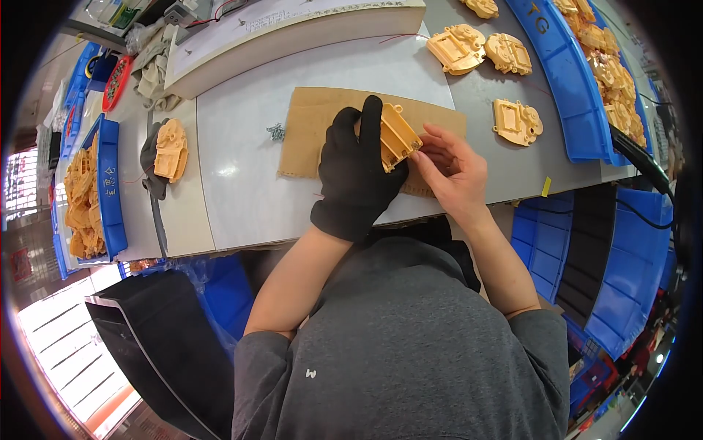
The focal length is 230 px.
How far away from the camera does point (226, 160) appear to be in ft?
0.96

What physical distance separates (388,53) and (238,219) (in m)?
0.33

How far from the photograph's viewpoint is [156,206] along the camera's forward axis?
314 millimetres

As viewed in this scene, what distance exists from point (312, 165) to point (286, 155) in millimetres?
40

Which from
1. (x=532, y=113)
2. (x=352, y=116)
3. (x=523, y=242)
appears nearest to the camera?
(x=352, y=116)

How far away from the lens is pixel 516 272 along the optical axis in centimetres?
24.1

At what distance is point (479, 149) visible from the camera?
27.3cm

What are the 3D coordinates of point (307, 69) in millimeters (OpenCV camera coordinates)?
(-62, -220, 264)

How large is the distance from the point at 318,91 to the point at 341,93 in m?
0.03

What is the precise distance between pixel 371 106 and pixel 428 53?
167 millimetres

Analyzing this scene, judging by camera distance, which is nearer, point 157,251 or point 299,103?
point 299,103

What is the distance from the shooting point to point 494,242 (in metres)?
0.24

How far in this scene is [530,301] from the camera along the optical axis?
0.785 feet

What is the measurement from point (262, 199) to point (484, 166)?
0.28 metres

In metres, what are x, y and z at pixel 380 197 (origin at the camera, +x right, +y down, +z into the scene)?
(0.034, -0.027, 0.245)

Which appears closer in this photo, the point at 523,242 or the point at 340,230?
the point at 340,230

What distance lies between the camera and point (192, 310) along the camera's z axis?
1.528 feet

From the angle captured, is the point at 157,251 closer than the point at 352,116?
No

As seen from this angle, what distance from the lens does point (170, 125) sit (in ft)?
0.82

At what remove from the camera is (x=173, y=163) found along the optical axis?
0.27 m

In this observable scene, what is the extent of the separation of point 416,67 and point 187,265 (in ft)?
1.99

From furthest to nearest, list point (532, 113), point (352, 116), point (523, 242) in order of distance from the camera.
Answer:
point (523, 242) > point (532, 113) > point (352, 116)

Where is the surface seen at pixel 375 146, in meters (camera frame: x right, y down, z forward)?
(0.026, -0.077, 0.218)
